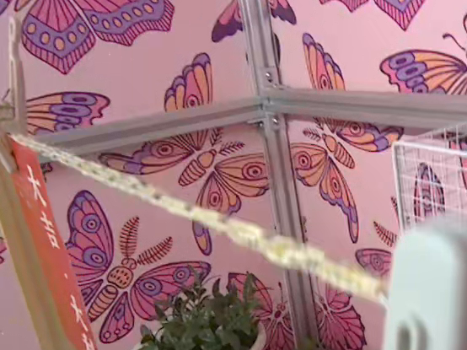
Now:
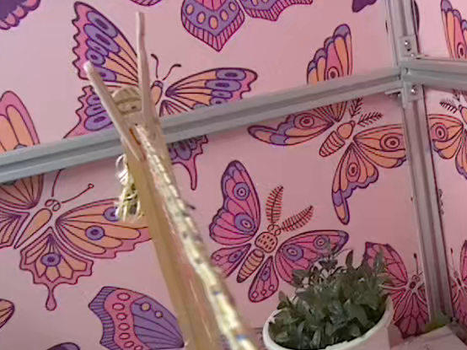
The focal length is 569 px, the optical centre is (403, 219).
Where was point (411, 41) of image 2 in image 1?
[273, 73]
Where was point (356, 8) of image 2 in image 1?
[215, 37]
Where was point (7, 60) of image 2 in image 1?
out of view
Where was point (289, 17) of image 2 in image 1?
[145, 43]
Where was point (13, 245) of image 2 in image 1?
out of view
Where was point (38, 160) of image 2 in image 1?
out of view
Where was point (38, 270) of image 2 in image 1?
out of view
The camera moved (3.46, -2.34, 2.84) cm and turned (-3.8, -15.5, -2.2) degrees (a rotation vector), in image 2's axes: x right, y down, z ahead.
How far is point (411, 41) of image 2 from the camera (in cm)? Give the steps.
Match in image 1: (273, 73)
Lens distortion: small, but non-square pixels can throw off triangulation
Depth ≈ 84.3 cm
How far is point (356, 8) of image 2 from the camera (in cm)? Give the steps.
Match in image 1: (215, 37)
Lens distortion: small, but non-square pixels can throw off triangulation
Depth ≈ 82.5 cm
